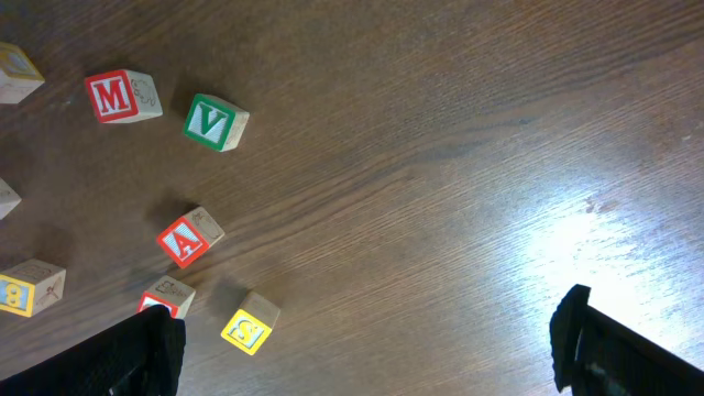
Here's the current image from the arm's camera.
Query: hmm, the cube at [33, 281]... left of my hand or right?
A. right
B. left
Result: B. left
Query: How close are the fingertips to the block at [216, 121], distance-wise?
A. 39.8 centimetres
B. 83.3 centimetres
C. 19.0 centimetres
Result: C. 19.0 centimetres
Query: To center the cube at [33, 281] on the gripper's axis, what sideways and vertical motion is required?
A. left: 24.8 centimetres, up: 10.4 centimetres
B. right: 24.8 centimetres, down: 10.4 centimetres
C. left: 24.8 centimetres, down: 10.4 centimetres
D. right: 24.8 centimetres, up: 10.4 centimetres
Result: C. left: 24.8 centimetres, down: 10.4 centimetres
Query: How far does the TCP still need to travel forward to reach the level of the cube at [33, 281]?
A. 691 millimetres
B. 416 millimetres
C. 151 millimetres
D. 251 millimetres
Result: C. 151 millimetres
